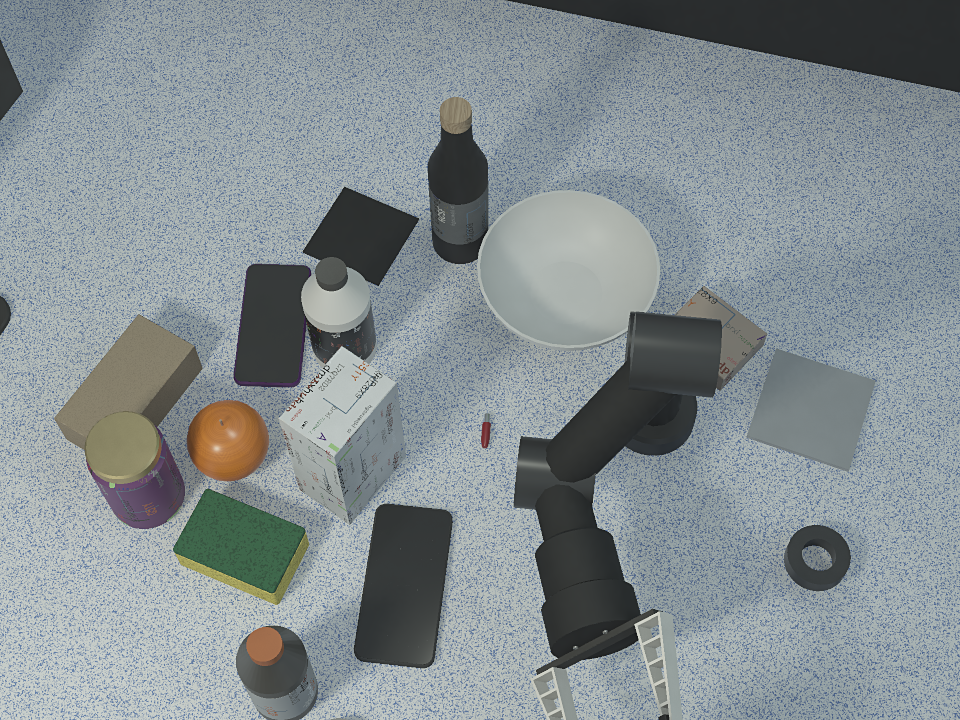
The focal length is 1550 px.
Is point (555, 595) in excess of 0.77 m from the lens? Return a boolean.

true

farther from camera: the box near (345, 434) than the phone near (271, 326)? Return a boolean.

false

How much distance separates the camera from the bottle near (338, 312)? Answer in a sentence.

In camera coordinates, the bottle near (338, 312) has a depth of 1.48 m.

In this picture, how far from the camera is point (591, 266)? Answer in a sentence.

In camera coordinates, point (591, 266) has a depth of 1.63 m.

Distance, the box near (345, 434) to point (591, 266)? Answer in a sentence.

The box near (345, 434) and point (591, 266) are 0.39 m apart.

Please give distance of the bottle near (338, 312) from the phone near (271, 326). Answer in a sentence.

Going straight from the bottle near (338, 312) to the phone near (271, 326) covers 0.14 m.

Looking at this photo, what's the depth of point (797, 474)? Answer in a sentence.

Point (797, 474) sits 1.53 m from the camera.

